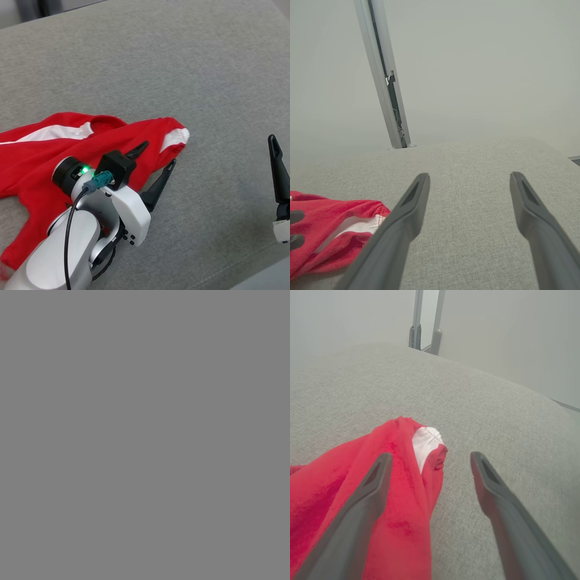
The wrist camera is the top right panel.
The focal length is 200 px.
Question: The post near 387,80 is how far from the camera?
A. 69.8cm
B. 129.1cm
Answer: A

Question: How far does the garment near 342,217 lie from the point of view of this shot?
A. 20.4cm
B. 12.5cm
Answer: A

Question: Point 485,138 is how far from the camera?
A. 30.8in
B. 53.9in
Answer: A

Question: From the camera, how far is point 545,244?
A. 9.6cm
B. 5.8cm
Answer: B

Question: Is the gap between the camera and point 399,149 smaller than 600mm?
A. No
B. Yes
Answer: B

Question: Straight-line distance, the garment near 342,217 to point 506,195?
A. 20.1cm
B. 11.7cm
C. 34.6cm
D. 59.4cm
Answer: A

